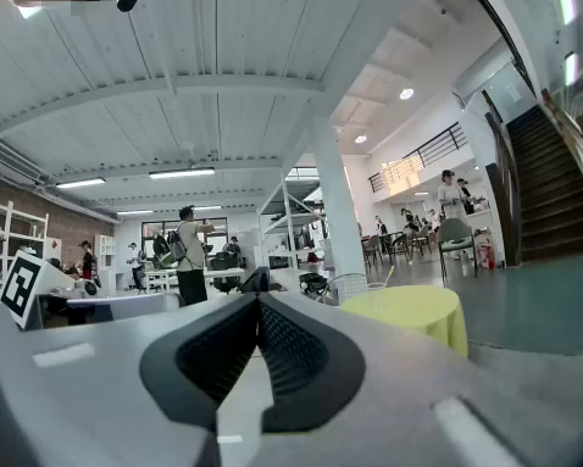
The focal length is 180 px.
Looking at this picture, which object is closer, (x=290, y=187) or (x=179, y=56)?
(x=179, y=56)

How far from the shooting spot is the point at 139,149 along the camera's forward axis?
87.29 inches

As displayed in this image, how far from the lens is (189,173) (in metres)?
2.707

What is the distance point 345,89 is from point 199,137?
219.2 cm

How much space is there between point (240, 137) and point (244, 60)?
1.387m

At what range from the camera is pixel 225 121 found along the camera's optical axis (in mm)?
2150

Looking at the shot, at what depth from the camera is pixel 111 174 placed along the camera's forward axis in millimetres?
2472

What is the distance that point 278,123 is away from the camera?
2462 mm

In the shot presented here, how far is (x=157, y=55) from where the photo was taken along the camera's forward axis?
0.920 meters

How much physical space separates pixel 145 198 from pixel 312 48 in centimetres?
512.6

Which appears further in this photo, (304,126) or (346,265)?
(304,126)

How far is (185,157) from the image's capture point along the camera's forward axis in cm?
284.2

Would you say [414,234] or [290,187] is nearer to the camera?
[290,187]

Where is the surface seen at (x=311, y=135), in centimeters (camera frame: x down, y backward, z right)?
(-126.0, -220.6, 29.6)

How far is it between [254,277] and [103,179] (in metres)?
3.328

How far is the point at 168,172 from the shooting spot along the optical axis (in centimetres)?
256.9

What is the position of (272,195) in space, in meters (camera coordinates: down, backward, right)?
(-0.563, -2.695, -0.277)
